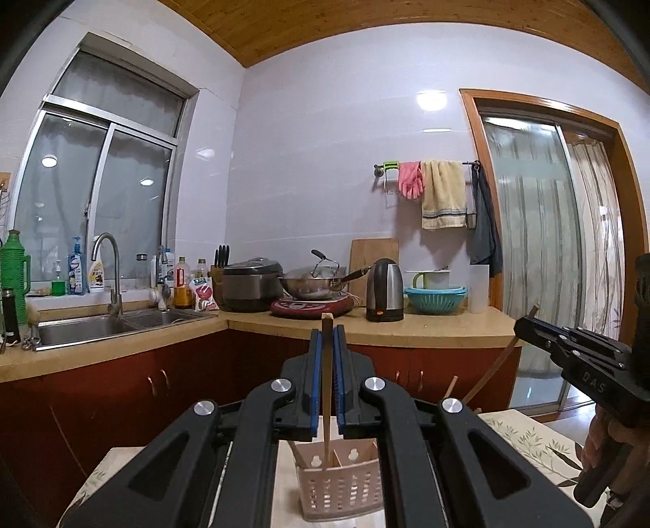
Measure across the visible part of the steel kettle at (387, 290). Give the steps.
Physical size ~ 14.3 cm
Endpoints: (366, 290), (403, 290)
Size in pixels = 403 - 366 = 37 px
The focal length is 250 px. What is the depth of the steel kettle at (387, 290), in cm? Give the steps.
Depth = focal length * physical size / size in pixels = 250 * 14.3 / 37 = 96.6 cm
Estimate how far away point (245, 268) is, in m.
1.110
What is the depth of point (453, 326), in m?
0.763
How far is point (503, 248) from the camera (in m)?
1.275
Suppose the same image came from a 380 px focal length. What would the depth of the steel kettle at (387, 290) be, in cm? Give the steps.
Depth = focal length * physical size / size in pixels = 380 * 14.3 / 37 = 146.9 cm
